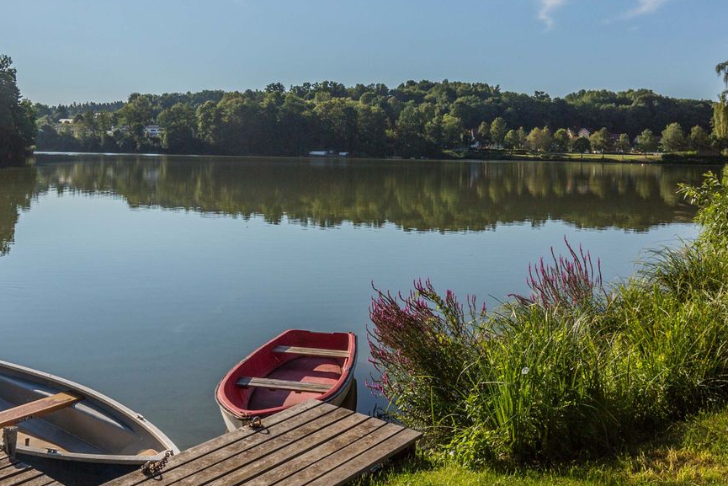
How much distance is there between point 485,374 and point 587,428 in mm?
1184

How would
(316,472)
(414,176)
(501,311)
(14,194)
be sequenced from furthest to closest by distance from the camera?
(414,176), (14,194), (501,311), (316,472)

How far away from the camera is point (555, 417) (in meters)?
6.00

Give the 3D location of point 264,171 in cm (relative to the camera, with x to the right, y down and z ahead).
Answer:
(-894, -642, 6559)

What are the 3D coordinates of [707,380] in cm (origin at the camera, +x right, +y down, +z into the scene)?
(303, 119, 738)

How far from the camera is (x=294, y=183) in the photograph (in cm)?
4867

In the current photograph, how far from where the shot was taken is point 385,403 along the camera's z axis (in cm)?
948

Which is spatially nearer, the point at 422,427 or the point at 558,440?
the point at 558,440

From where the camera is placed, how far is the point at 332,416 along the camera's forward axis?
23.0 feet

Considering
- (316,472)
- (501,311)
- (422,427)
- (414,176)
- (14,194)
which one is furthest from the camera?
(414,176)

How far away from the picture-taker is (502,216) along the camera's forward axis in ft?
100.0

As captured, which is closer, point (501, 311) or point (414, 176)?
point (501, 311)

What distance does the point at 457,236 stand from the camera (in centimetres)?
2379

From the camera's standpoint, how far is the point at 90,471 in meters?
6.33

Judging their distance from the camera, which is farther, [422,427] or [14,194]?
[14,194]

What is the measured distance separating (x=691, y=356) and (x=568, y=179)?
54342 mm

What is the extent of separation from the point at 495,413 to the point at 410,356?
4.75 ft

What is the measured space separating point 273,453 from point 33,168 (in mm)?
68435

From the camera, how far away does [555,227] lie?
26782mm

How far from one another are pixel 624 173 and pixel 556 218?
1824 inches

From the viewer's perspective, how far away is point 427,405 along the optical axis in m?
7.73

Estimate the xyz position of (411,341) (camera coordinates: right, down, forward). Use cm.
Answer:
(42, 93, 761)

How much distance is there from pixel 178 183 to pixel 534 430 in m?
44.6
